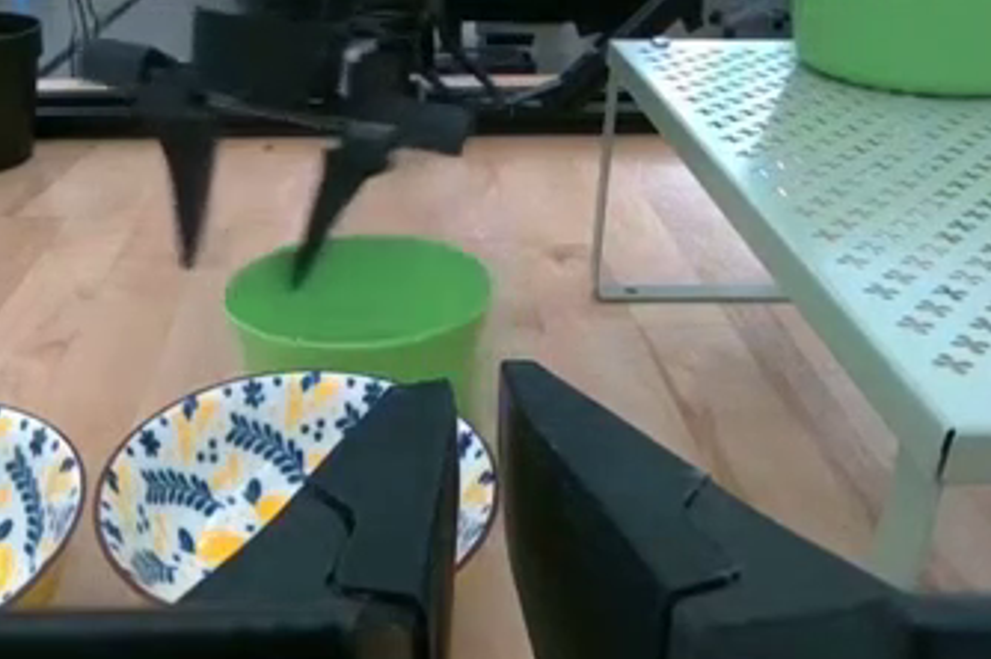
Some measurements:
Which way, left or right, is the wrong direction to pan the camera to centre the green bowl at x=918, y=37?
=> left
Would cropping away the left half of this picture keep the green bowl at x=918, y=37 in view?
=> yes
